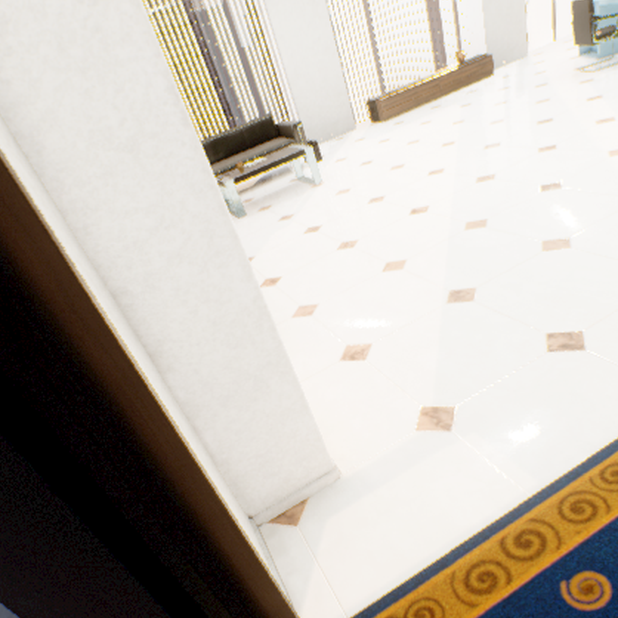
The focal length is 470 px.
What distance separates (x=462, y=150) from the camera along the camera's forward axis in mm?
5584

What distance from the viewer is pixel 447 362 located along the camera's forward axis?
7.69ft

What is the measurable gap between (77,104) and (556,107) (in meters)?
6.17

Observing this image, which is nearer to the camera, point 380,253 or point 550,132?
point 380,253

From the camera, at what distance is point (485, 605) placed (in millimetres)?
1292

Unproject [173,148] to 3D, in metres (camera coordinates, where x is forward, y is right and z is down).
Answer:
(1.30, -0.35, -0.41)

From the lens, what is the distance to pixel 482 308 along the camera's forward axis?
2670mm

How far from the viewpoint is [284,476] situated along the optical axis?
1797mm

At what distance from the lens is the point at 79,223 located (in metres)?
1.27

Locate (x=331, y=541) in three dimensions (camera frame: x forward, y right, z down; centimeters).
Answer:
(165, 9, 86)

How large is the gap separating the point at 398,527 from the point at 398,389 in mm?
778

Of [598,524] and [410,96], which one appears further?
[410,96]

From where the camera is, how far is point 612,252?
2.75m

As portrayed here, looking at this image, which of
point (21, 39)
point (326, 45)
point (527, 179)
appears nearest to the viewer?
point (21, 39)

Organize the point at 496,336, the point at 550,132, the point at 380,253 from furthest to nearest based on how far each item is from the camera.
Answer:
the point at 550,132, the point at 380,253, the point at 496,336

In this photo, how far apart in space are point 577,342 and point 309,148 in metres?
4.67

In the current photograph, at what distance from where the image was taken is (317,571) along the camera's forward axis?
1.57 metres

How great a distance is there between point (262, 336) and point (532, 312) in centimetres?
163

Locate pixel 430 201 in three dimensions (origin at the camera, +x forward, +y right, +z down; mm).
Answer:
(4438, 1122, -952)

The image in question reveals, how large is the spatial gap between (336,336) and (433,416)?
987 millimetres

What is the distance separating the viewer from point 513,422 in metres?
1.88

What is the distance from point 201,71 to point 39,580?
6601 cm
